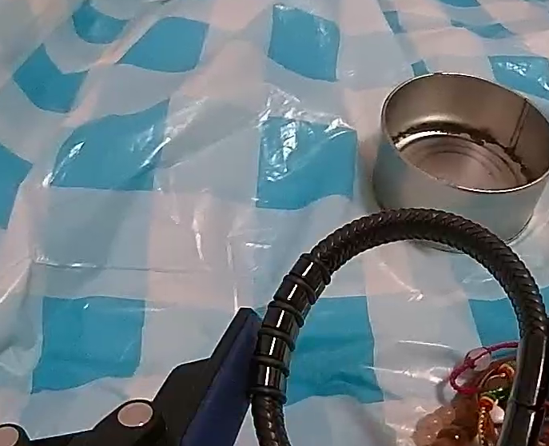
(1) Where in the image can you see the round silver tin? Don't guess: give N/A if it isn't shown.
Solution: (465, 158)
